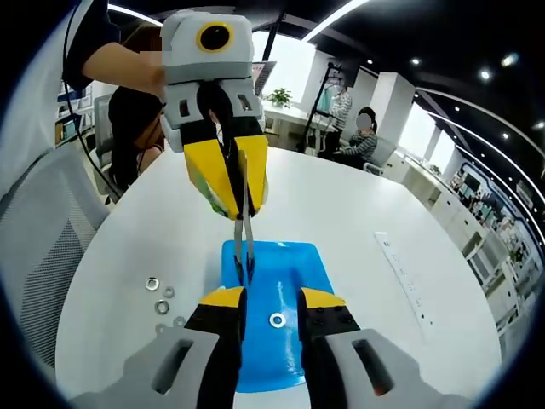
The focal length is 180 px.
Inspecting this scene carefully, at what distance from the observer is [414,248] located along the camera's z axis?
0.380 m

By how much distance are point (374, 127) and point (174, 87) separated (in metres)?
2.140

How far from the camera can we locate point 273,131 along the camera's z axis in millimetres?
3458

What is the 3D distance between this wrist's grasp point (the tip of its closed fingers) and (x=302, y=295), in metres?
0.035

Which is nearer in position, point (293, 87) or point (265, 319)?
point (265, 319)

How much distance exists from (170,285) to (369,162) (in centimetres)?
224.3

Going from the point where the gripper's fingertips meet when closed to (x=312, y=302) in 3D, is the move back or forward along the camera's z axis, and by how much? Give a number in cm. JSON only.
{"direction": "back", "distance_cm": 4.1}

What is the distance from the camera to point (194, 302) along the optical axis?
180 mm

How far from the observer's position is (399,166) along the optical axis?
2457 mm

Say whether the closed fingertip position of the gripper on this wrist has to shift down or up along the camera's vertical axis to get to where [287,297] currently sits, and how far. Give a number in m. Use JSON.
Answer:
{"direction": "down", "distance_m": 0.056}

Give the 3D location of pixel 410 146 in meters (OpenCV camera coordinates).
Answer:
(3.874, -1.760, 3.802)

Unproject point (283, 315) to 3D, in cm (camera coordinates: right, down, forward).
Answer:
(1.3, 13.2, 19.3)

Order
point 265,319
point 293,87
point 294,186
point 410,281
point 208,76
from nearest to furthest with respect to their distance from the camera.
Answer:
point 208,76
point 265,319
point 410,281
point 294,186
point 293,87

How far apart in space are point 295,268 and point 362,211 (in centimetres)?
30.7

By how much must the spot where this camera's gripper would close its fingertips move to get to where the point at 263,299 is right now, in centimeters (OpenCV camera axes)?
(-1.7, 5.3, 8.0)

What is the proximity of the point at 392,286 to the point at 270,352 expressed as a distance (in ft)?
0.840

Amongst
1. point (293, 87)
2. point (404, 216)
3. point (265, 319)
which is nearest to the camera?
point (265, 319)

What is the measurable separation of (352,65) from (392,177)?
214.7 centimetres

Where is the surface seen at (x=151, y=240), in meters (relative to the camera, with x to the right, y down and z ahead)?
(-0.186, 0.050, 0.225)

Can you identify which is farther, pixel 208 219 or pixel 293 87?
pixel 293 87

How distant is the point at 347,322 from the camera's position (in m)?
0.066

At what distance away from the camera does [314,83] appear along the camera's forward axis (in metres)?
3.424

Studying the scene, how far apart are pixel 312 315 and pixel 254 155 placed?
0.301 ft

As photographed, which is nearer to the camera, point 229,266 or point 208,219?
point 229,266

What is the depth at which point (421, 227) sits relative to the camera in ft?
1.641

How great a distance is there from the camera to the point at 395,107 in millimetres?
2887

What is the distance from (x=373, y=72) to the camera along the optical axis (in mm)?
3077
